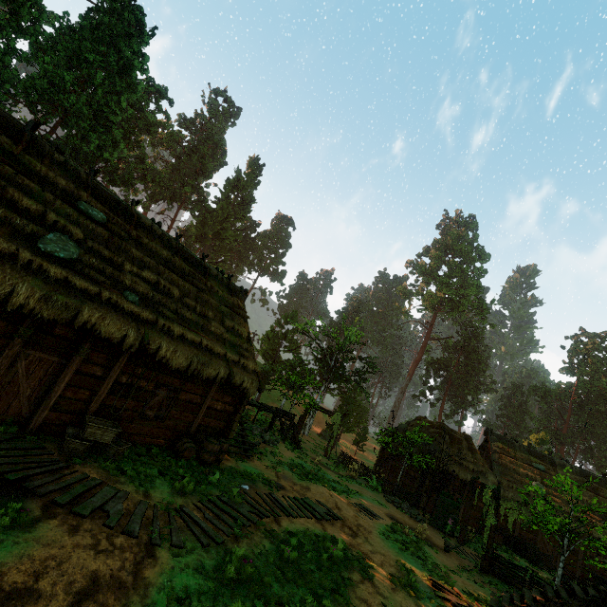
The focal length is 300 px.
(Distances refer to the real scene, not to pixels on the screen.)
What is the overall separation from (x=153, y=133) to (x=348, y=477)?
48.2 metres

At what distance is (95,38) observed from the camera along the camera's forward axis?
27500mm

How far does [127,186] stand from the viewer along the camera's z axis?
36031 mm

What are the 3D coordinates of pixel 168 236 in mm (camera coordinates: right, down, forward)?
(-6095, -3016, 13688)

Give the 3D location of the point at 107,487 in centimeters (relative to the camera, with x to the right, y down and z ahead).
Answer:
(-469, 439, 726)

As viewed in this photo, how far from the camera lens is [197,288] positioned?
45.9ft

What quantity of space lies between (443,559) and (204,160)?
169 feet

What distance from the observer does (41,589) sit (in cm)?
446

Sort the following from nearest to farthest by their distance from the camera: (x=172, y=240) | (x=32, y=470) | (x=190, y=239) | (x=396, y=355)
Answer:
(x=32, y=470) < (x=172, y=240) < (x=190, y=239) < (x=396, y=355)

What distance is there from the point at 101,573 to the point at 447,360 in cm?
6452

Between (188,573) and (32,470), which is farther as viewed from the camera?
(32,470)

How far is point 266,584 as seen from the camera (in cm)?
659

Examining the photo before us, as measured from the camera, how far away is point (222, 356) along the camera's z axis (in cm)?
1294

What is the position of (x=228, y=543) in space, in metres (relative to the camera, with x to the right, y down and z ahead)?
(-1.82, 5.82, 7.34)

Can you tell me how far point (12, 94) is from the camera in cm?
2773

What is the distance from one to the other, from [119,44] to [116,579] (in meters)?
39.7

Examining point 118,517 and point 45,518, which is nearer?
point 45,518

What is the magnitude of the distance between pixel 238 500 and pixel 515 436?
6681 cm

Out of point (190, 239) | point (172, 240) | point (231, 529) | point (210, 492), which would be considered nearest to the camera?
point (231, 529)

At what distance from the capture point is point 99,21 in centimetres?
2733

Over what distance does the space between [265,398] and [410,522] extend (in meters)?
30.9

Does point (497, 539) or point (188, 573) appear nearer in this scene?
point (188, 573)

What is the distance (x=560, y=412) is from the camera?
60469 mm
